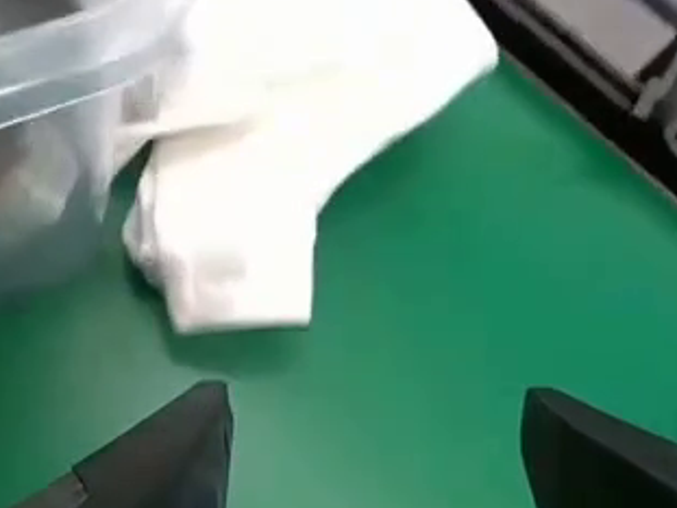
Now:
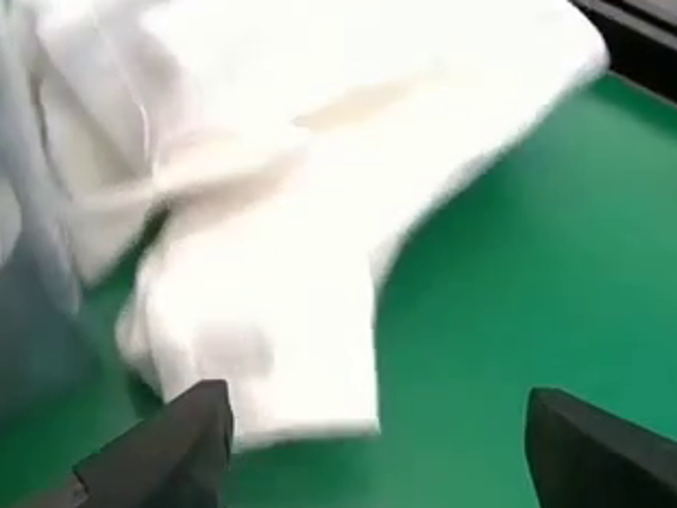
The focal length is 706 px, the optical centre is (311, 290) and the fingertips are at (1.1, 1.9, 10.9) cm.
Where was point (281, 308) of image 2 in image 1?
[252, 237]
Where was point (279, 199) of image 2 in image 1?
[243, 143]
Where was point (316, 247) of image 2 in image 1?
[279, 186]
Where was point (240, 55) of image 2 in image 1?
[231, 23]
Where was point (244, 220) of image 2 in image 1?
[216, 156]
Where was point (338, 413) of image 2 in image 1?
[284, 312]
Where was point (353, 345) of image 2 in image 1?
[300, 264]
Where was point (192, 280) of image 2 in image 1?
[183, 203]
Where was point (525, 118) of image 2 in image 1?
[436, 105]
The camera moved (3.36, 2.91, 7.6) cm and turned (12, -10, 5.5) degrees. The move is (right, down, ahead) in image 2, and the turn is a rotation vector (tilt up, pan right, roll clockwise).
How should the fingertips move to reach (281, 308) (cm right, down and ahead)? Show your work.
In image 1: (252, 237)
Lens distortion: small
With the camera's turn undone = (252, 237) rotated by (-12, 10, -5.5) degrees = (378, 386)
Parallax in x = 378 - 281 = 97 px
Pixels from centre = 378 - 311 = 67 px
Depth = (focal length × move right - pixels from centre × move ahead) / parallax = (706 × 3.36 - 67 × 7.6) / 97 = (2372.16 - 509.2) / 97 = 1862.96 / 97 = 19.2 cm
Right of the camera = (x - centre x) × depth / focal length = (281 - 311) × 19.2 / 706 = -0.8 cm
Down from the camera = (y - centre y) × depth / focal length = (308 - 290) × 19.2 / 706 = 0.5 cm
Offset = (right, down, depth) - fingertips = (-0.8, 0.5, 19.2) - (1.1, 1.9, 10.9) = (-1.9, -1.4, 8.3) cm
Between the fingers? no
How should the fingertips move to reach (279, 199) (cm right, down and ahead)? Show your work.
In image 1: (243, 143)
Lens distortion: small
With the camera's turn undone = (243, 143) rotated by (-12, 10, -5.5) degrees = (360, 294)
Parallax in y = 294 - 199 = 95 px
Pixels from centre = 294 - 290 = 4 px
Depth = (focal length × move down - pixels from centre × move ahead) / parallax = (706 × 2.91 - 4 × 7.6) / 95 = (2054.46 - 30.4) / 95 = 2024.06 / 95 = 21.3 cm
Right of the camera = (x - centre x) × depth / focal length = (279 - 311) × 21.3 / 706 = -1.0 cm
Down from the camera = (y - centre y) × depth / focal length = (199 - 290) × 21.3 / 706 = -2.7 cm
Offset = (right, down, depth) - fingertips = (-1.0, -2.7, 21.3) - (1.1, 1.9, 10.9) = (-2.1, -4.6, 10.4) cm
Between the fingers? no
